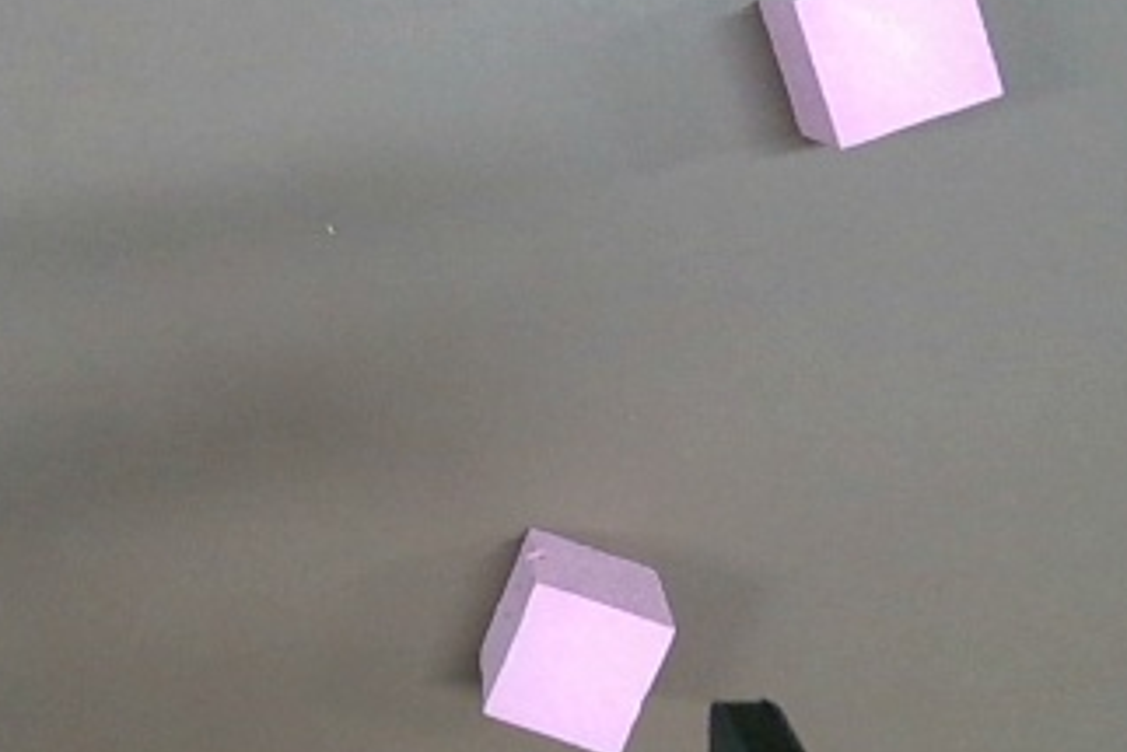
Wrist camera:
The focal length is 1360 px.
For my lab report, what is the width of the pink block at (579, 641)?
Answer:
6.9cm
